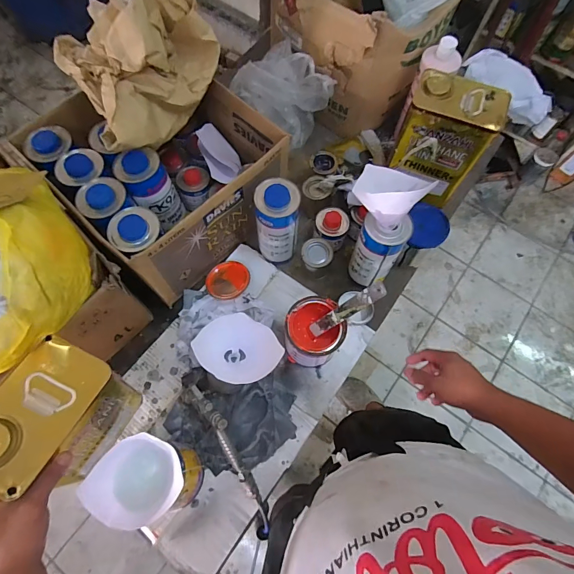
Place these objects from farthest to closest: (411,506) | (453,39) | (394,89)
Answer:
(394,89) → (453,39) → (411,506)

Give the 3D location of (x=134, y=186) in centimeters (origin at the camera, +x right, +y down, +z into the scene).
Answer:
(-26.8, -17.6, 61.5)

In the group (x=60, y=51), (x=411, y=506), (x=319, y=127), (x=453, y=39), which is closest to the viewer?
(x=411, y=506)

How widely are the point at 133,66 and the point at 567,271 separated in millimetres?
1859

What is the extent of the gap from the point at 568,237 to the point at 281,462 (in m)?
1.743

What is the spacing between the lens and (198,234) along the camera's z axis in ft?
2.067

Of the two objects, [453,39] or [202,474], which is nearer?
[202,474]

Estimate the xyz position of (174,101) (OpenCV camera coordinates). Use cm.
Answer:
(-20.9, -34.4, 64.8)

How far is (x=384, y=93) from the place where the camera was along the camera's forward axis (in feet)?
2.666

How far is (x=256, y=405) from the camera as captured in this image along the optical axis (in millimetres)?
656

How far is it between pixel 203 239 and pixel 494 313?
1.343m

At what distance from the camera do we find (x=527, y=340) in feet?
4.718

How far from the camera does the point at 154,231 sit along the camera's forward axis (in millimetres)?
583

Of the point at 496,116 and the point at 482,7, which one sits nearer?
the point at 496,116

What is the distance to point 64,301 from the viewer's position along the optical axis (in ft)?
1.561

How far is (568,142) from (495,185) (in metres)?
0.309

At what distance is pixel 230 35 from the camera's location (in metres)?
1.847

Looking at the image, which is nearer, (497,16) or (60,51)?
(60,51)

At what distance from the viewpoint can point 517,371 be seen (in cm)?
138.1

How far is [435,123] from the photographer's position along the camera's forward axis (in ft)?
2.140

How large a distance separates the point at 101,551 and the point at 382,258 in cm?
129.7

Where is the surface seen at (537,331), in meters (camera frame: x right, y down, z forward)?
(1.043, 0.184, 1.455)

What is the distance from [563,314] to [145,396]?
168.7 centimetres
